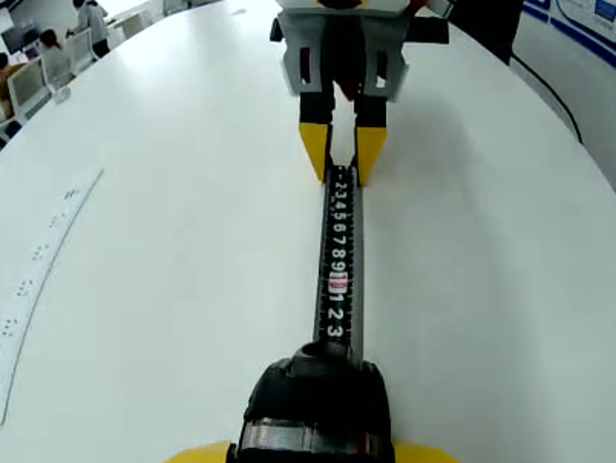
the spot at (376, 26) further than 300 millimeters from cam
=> No
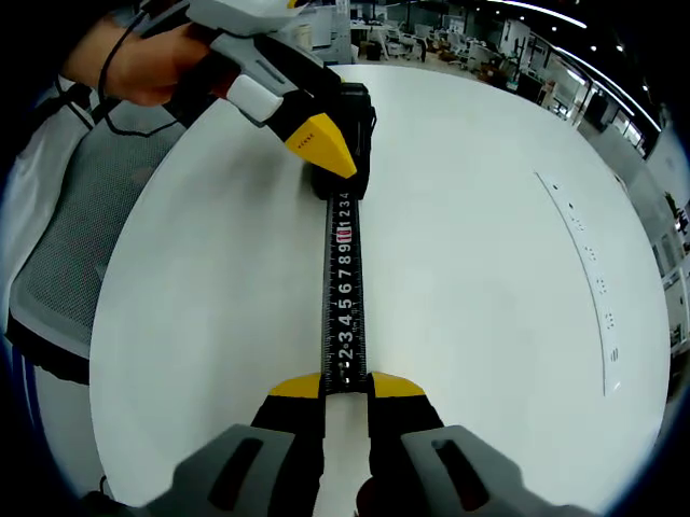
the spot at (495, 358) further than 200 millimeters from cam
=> No
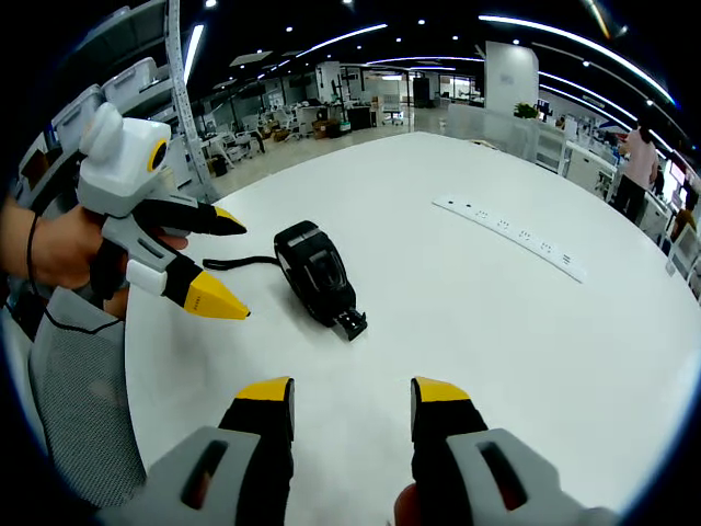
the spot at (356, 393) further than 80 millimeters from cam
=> Yes
